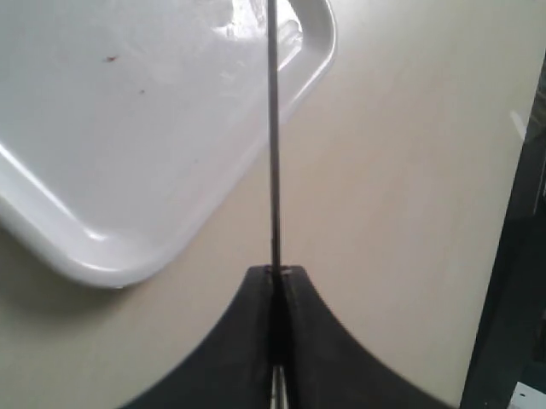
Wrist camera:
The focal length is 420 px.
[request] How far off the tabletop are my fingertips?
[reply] ~6.4 cm
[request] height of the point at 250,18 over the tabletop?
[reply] ~0.0 cm
